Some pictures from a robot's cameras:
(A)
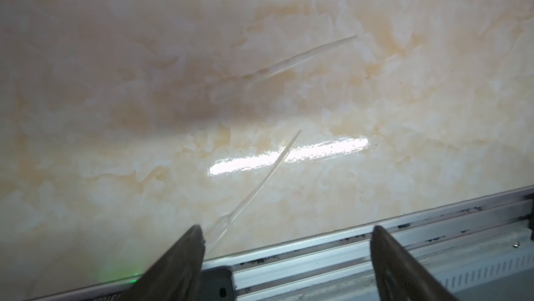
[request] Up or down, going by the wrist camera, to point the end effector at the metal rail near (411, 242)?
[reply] down
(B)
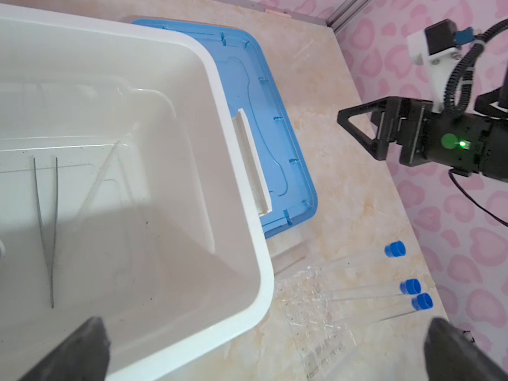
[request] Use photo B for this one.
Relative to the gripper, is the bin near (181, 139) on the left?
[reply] Yes.
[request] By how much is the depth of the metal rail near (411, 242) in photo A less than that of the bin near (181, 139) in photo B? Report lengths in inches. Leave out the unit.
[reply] 3
